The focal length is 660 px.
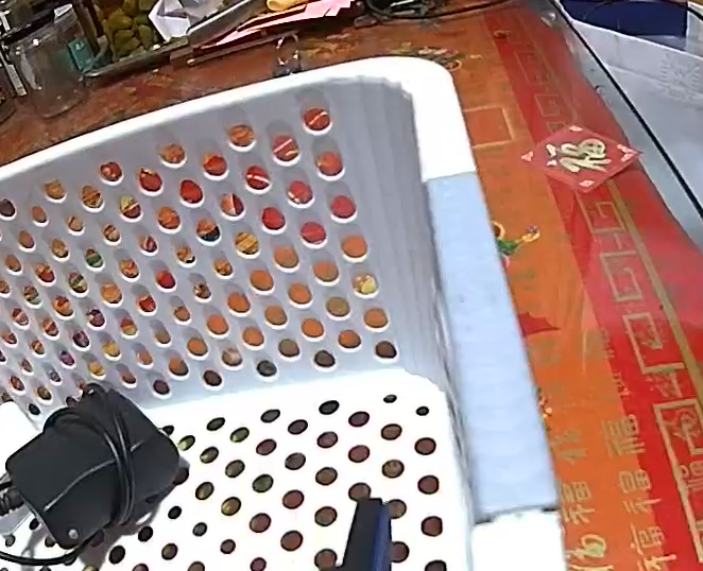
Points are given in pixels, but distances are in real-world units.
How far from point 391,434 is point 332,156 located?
10.3cm

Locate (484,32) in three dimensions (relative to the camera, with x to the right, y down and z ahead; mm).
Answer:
(104, -211, 504)

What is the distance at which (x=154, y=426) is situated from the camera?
0.768 ft

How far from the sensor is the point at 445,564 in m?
0.194

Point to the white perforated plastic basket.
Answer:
(443,259)

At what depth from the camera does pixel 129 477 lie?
22.0cm

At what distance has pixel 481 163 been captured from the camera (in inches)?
14.18

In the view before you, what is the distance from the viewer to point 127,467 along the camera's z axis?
0.220 m

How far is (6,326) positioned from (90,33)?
57.1 centimetres

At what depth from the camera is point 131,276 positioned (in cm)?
22.5

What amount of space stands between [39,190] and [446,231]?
15.3 centimetres

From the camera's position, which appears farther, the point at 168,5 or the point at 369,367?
the point at 168,5

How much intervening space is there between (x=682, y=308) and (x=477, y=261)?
7.19 inches

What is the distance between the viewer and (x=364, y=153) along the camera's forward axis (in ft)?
0.630

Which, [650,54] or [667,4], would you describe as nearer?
[650,54]

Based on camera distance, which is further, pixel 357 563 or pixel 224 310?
pixel 224 310

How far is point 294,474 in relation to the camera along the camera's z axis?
227 mm

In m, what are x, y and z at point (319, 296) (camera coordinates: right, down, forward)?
(-0.011, 0.004, 0.229)
